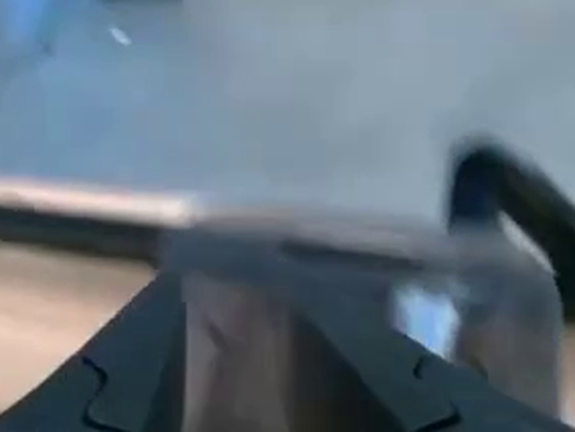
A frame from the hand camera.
Prompt: what depth is the spot at pixel 326,84 at
I need it in metres. Round it.
Response: about 1.6 m

Prompt: what depth is the spot at pixel 221,418 at
I need it in metres. Round it.
Response: about 0.3 m

Prompt: what depth is the spot at pixel 98,108 at
I need it in metres. Round it.
Response: about 1.6 m

